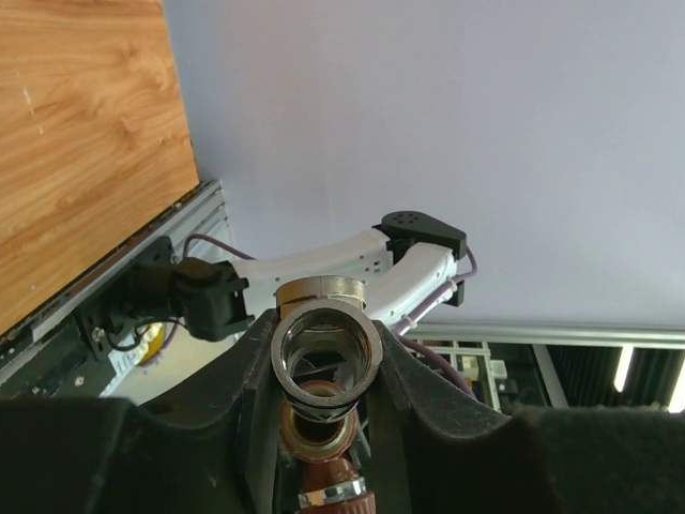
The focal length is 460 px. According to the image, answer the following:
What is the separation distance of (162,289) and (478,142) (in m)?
0.510

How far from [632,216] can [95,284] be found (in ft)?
2.525

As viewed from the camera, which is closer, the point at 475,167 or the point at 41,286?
the point at 41,286

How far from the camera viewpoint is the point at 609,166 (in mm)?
708

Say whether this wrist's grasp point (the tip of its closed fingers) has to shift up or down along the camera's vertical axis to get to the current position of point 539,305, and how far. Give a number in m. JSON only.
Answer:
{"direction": "down", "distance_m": 0.067}

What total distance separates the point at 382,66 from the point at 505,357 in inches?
186.79

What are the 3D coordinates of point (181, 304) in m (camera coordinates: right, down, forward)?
(-0.184, 0.054, 0.520)

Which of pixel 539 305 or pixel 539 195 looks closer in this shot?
pixel 539 195

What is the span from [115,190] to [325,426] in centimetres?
50.2

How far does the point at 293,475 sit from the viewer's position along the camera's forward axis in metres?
0.201

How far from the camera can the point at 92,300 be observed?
0.481 meters

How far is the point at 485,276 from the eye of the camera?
0.823m

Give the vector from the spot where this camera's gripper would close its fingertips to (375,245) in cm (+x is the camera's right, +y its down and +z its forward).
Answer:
(4.5, -3.4, 42.5)

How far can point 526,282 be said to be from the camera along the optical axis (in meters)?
0.815

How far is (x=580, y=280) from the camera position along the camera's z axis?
797 millimetres

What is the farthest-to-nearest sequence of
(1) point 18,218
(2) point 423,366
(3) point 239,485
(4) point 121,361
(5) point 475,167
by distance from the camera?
(5) point 475,167, (4) point 121,361, (1) point 18,218, (2) point 423,366, (3) point 239,485

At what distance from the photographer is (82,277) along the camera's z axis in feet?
1.574

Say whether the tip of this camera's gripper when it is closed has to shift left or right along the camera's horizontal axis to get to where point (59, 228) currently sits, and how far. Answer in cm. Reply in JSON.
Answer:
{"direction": "left", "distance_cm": 27.7}

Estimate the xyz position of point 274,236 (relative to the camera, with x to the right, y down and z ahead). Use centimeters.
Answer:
(-12.7, -3.8, 85.1)

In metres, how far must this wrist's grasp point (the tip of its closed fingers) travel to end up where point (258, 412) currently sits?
0.071

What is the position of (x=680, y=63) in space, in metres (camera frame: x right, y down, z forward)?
(0.457, -0.262, 0.637)

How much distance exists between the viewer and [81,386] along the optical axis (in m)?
0.473

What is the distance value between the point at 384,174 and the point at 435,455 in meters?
0.736

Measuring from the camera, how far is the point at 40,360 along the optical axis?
1.388 feet

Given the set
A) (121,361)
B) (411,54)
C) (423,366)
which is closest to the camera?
(423,366)

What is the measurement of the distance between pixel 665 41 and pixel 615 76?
67 millimetres

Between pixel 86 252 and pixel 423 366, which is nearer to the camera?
pixel 423 366
